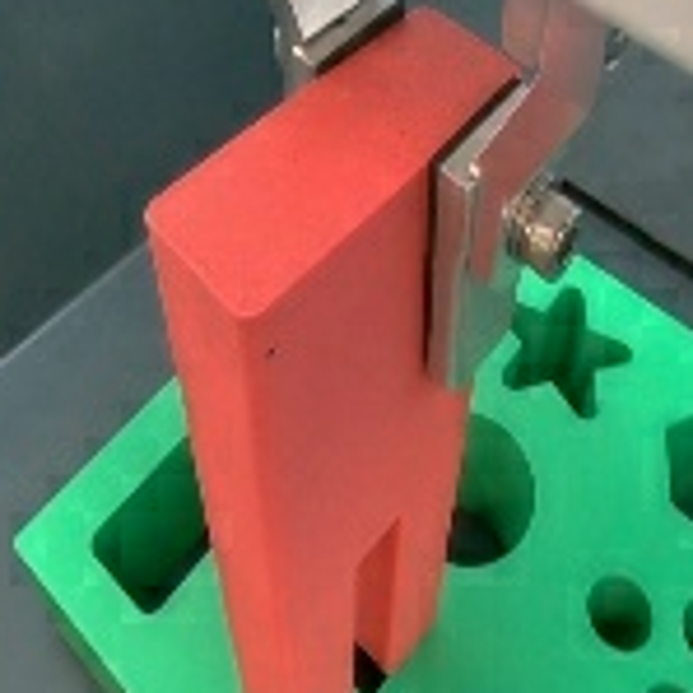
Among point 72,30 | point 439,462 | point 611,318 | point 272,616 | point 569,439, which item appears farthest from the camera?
point 72,30

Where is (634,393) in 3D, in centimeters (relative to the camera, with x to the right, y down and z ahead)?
(11.6, 1.4, 28.7)

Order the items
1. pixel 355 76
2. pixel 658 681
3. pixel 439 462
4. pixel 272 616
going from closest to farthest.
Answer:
pixel 355 76, pixel 272 616, pixel 439 462, pixel 658 681

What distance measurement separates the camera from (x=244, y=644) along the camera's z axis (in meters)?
0.171

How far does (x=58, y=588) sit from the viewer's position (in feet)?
0.798

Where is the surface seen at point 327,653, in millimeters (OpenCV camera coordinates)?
(-4, 56, 171)

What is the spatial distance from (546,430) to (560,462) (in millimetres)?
12

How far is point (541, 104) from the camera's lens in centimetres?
11.2

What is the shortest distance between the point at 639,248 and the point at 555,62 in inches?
12.81

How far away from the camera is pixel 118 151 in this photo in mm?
388

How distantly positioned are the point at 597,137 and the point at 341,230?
348 mm

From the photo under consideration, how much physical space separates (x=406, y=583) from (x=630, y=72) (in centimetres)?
29.9

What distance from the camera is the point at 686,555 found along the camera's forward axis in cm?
24.8

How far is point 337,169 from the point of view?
4.49 inches

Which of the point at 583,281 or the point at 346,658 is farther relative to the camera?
the point at 583,281

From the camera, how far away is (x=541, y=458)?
271 millimetres

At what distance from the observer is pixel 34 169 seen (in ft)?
1.174

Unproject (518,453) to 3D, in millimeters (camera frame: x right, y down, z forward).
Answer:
(66, 31, 276)

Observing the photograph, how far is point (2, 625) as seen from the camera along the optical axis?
290mm

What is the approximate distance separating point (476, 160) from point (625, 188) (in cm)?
33.1

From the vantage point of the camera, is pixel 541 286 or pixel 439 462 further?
pixel 541 286

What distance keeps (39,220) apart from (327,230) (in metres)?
0.299
